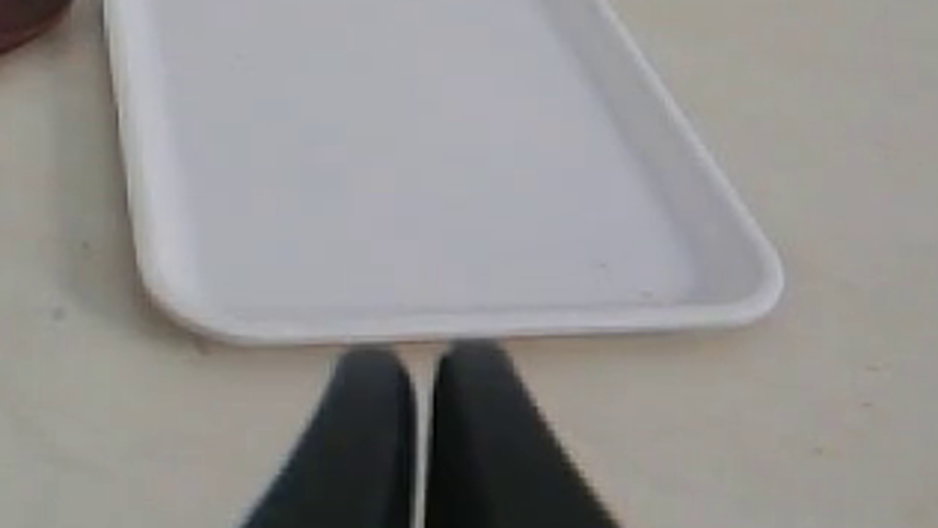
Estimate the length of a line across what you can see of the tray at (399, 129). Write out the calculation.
Real span ≈ 20.0 cm
Edge pixels: (120, 120), (672, 100)
Apparent span = sqrt((672 - 120)^2 + (120 - 100)^2) = 552 px
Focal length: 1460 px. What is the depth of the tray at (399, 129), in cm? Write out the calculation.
Distance from the camera = focal length * real span / apparent span = 1460 * 20.0 / 552 = 52.9 cm
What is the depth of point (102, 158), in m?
0.454
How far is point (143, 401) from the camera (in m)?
0.373
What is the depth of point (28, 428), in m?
0.359
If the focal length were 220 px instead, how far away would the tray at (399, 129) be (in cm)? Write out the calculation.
Distance from the camera = focal length * real span / apparent span = 220 * 20.0 / 552 = 8.0 cm
